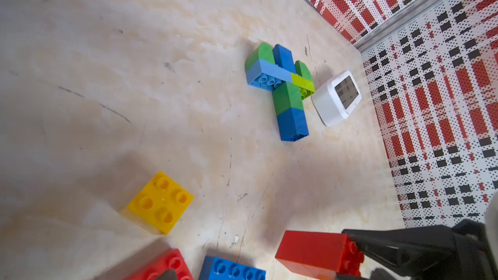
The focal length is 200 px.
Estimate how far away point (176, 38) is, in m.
0.222
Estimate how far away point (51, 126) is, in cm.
14.0
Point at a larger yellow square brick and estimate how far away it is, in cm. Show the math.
Position in the image: (160, 203)
Edges: (142, 189), (179, 217)
Span in pixels = √((179 - 142)² + (217 - 189)²) = 46 px
Actual span ≈ 3.1 cm
Depth = focal length × actual span / span in pixels = 200 × 3.1 / 46 = 13.5 cm
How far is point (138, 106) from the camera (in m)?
0.180
